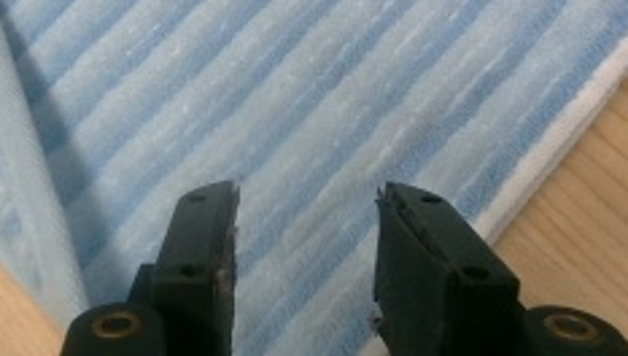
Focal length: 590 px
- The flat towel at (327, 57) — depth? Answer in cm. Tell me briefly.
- Depth: 19.4 centimeters.
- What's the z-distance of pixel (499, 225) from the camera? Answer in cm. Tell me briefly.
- Approximately 17.1 centimeters.
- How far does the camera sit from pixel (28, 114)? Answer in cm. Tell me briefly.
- The depth is 18.8 centimeters.
